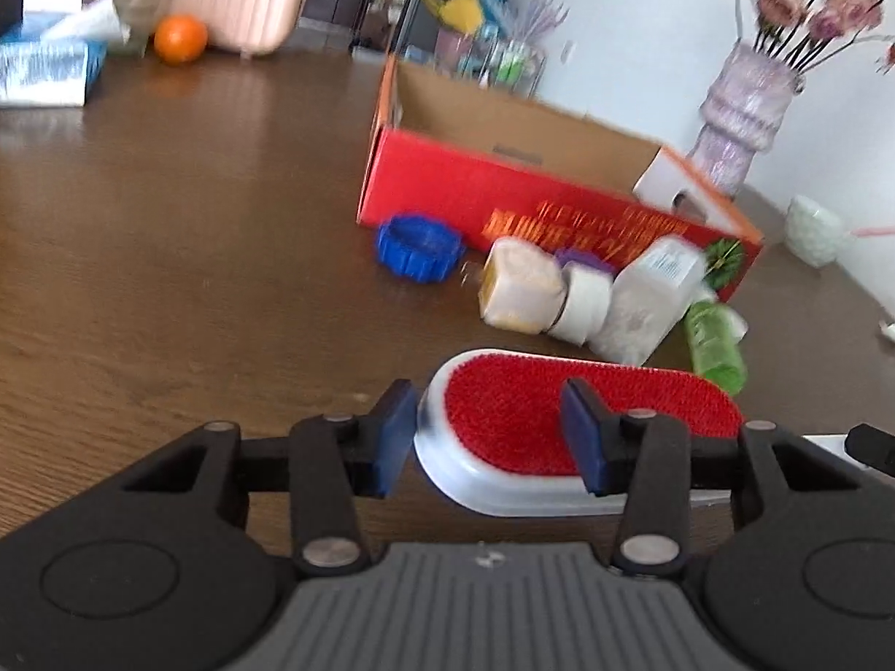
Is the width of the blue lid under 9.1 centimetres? Yes
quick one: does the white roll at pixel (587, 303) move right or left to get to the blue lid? left
